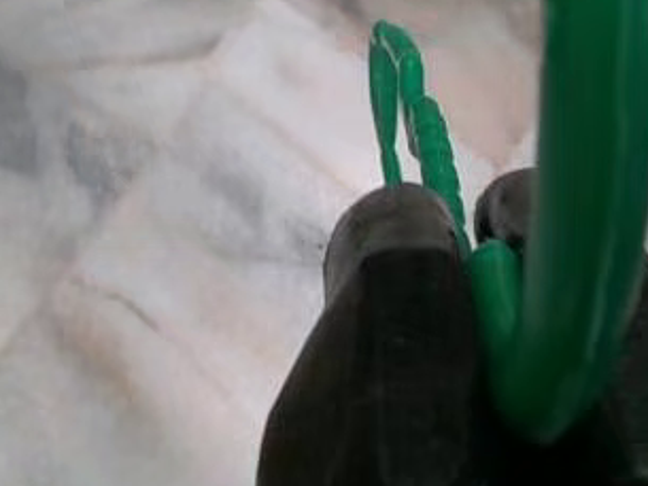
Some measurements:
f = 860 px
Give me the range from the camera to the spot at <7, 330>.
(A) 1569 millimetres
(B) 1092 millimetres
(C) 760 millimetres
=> C
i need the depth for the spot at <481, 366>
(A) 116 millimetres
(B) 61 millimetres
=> B
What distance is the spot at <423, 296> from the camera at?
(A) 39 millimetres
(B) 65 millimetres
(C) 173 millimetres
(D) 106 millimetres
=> B
